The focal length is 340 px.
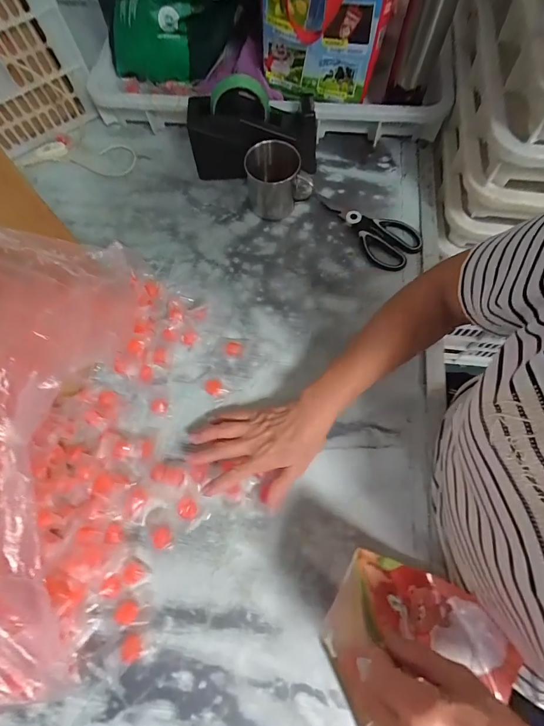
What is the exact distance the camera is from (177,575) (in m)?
0.39

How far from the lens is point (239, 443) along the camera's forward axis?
0.41 metres

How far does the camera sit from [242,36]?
58.7cm

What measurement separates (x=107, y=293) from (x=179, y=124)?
412mm

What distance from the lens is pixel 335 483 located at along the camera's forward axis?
42.2 centimetres

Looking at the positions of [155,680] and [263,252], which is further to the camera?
[263,252]

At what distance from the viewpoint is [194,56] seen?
60.0cm

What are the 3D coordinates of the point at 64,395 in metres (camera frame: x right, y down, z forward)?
(-0.277, 0.043, 0.460)

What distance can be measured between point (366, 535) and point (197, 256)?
0.46 metres

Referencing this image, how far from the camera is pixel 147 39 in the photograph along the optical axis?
1.844 ft

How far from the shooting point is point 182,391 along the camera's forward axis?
466 millimetres

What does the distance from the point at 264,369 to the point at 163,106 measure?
475 mm

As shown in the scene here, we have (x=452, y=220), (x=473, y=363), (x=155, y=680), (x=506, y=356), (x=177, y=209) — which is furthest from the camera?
(x=473, y=363)

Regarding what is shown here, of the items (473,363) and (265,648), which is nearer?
(265,648)

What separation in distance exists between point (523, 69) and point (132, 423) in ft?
2.15

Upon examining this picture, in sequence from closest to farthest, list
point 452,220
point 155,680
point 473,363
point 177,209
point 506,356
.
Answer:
point 506,356 < point 155,680 < point 452,220 < point 177,209 < point 473,363

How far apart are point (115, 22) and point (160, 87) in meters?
0.11

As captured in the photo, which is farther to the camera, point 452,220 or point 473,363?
point 473,363

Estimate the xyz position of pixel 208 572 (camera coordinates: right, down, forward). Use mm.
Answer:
(-73, 238, 393)

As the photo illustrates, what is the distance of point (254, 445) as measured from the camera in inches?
15.87

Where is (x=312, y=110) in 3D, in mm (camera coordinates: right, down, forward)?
(61, -375, 513)

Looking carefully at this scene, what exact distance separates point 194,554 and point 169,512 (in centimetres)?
5.6

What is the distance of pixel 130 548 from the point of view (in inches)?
15.64
